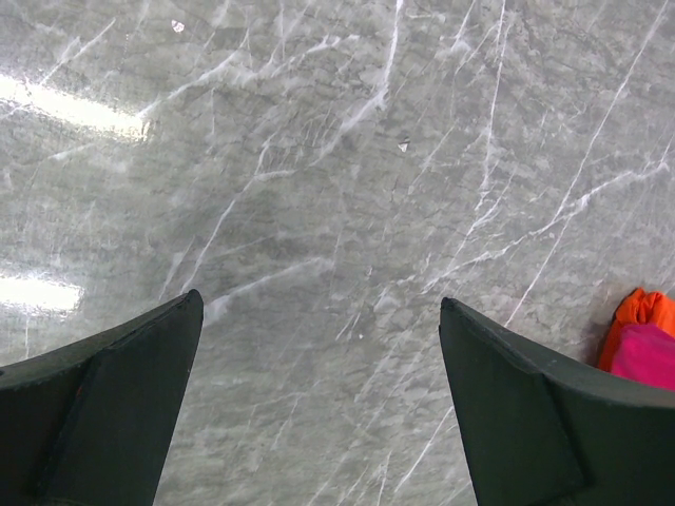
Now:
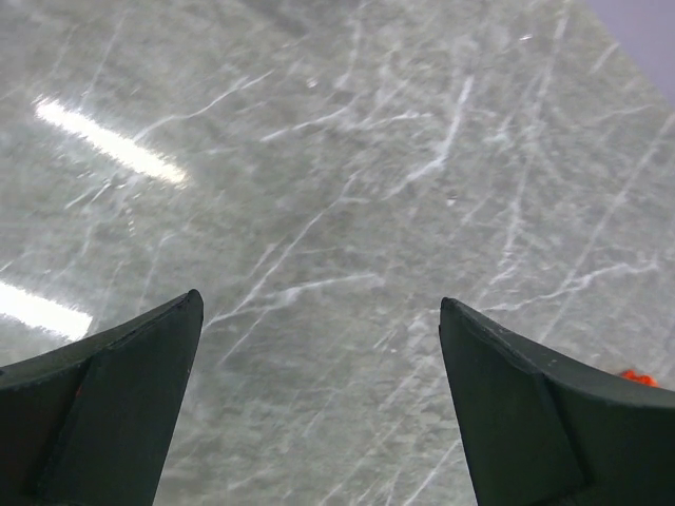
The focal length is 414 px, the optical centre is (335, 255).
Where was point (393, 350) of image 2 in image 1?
[361, 336]
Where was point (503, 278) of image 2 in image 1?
[483, 223]
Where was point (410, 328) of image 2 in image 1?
[377, 307]
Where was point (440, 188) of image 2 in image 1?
[387, 131]
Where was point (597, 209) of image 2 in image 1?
[592, 113]
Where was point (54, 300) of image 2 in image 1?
out of view
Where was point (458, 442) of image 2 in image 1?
[452, 408]
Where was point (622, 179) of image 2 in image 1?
[622, 67]
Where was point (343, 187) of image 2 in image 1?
[256, 160]
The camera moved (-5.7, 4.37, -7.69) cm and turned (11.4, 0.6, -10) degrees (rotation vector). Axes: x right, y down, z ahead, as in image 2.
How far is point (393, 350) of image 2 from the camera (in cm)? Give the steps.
Match in image 1: (361, 336)
Lens distortion: small
Corrected for the turn = (361, 336) rotated by (-11.4, -0.6, 10) degrees = (335, 429)
Disparity in y = 429 − 350 = 79 px
Pixels from centre = 429 − 255 = 174 px
Depth = (focal length × move down − pixels from centre × move ahead) / disparity = (414 × 4.37 − 174 × (-7.69)) / 79 = (1809.18 − (-1338.06)) / 79 = 3147.24 / 79 = 39.8 cm
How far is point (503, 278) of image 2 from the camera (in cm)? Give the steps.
Match in image 1: (483, 223)
Lens distortion: small
Corrected for the turn = (483, 223) rotated by (-11.4, -0.6, 10) degrees = (476, 331)
Disparity in y = 331 − 278 = 53 px
Pixels from centre = 331 − 255 = 76 px
Depth = (focal length × move down − pixels from centre × move ahead) / disparity = (414 × 4.37 − 76 × (-7.69)) / 53 = (1809.18 − (-584.44)) / 53 = 2393.62 / 53 = 45.2 cm
